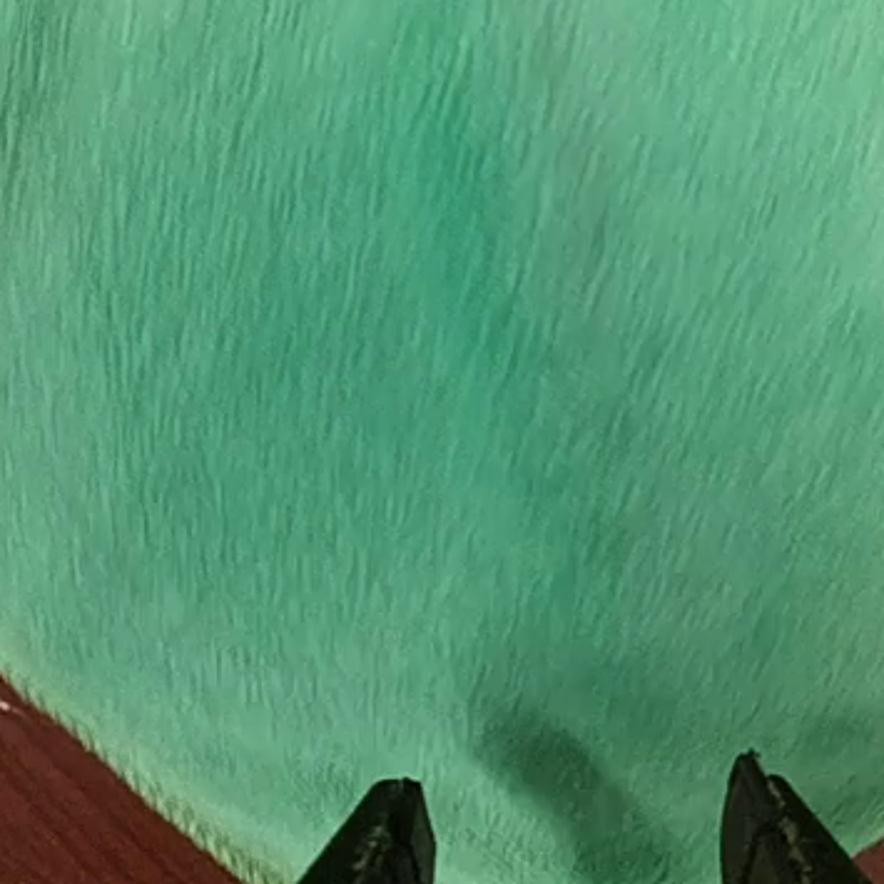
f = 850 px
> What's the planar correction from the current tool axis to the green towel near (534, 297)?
0.5 centimeters to the left; 5.8 centimeters up
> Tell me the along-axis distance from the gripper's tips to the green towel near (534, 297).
about 2.4 centimeters
